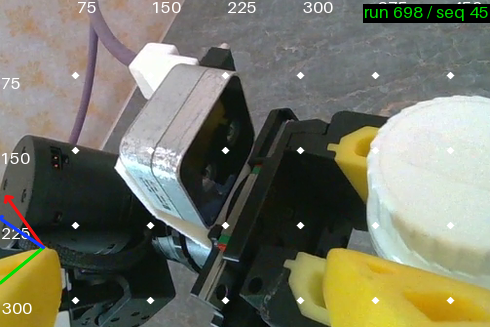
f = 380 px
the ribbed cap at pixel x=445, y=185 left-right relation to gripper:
Right
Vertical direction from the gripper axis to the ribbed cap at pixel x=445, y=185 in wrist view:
Up
